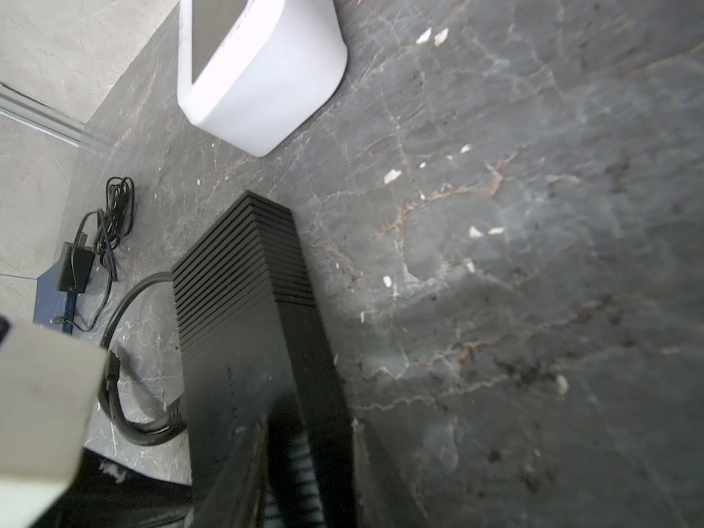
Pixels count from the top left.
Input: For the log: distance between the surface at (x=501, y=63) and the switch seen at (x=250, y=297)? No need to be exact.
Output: It's about 11 cm.
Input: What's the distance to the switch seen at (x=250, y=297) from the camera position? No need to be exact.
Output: About 10 cm from the camera.
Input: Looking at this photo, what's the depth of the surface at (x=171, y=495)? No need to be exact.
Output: 12 cm from the camera.
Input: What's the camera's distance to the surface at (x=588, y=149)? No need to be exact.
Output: 9 cm, roughly.
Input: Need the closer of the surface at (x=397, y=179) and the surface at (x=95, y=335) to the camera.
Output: The closer one is the surface at (x=397, y=179).
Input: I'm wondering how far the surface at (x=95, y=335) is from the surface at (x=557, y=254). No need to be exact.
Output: 36 cm
